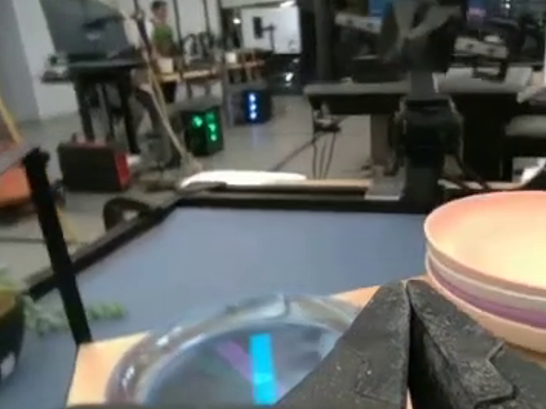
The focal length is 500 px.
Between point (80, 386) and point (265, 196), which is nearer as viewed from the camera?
point (80, 386)

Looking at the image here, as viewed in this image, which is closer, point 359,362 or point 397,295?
point 359,362

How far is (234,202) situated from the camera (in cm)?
79.0

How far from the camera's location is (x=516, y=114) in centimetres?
105.3

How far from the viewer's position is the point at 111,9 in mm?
4158

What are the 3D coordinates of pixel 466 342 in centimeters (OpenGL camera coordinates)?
(2.9, -2.1, -7.1)

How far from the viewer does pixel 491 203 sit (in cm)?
40.1

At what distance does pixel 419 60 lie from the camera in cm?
44.8

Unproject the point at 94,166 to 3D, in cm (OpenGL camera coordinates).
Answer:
(-126.8, 26.8, -391.4)

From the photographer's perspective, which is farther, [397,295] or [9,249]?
[9,249]

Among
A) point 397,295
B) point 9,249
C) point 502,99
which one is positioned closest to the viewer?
point 397,295

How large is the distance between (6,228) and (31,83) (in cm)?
200.8

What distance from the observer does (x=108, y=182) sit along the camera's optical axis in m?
3.91

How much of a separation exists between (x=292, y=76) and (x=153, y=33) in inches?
49.63

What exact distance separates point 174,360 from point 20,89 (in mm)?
5276

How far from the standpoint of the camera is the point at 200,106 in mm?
4567

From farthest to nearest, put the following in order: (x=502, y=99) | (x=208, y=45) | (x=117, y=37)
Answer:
(x=208, y=45)
(x=117, y=37)
(x=502, y=99)

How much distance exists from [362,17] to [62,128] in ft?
15.95

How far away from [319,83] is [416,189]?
19.19 inches

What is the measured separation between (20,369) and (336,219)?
0.41m

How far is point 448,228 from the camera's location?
1.231ft

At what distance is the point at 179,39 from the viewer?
4.53 meters

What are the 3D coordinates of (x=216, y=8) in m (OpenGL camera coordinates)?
(-0.483, 1.750, -4.674)
